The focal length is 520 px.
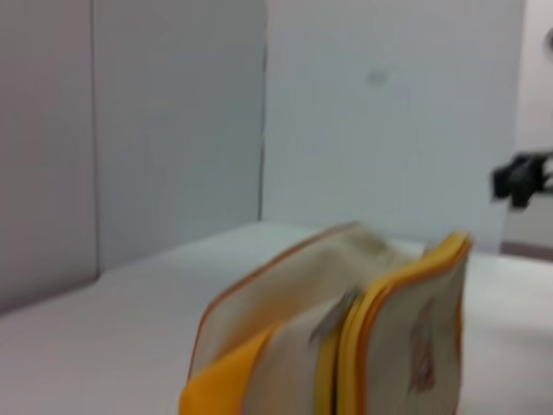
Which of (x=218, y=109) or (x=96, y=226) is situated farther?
(x=218, y=109)

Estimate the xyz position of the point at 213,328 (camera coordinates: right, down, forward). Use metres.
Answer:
(-0.026, 0.055, 0.245)

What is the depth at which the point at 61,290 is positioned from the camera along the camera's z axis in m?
0.532

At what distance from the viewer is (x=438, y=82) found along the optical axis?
2.567ft

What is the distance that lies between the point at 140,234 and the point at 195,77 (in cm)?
23.0

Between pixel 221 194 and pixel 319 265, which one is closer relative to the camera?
pixel 319 265

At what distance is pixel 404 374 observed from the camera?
0.265 metres

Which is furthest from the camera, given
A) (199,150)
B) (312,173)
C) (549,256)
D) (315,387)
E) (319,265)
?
(549,256)

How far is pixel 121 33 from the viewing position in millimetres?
581

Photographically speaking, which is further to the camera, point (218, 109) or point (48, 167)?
point (218, 109)

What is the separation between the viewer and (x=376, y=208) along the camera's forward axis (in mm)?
846

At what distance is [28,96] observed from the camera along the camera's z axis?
1.575 feet

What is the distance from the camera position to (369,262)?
31.2 cm

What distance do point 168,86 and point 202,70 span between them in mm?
83

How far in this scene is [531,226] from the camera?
6.126 ft

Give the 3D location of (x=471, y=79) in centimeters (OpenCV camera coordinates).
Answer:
(28.8, -18.8, 76.3)

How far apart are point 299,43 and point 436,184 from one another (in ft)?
1.039

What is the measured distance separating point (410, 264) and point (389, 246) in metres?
0.097

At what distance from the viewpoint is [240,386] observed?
0.213 meters

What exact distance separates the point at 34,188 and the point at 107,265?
135 millimetres

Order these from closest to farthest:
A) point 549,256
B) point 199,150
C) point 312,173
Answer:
1. point 199,150
2. point 312,173
3. point 549,256

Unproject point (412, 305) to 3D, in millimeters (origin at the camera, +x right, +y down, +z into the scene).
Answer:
(68, 46, 253)

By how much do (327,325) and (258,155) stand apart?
0.721 m
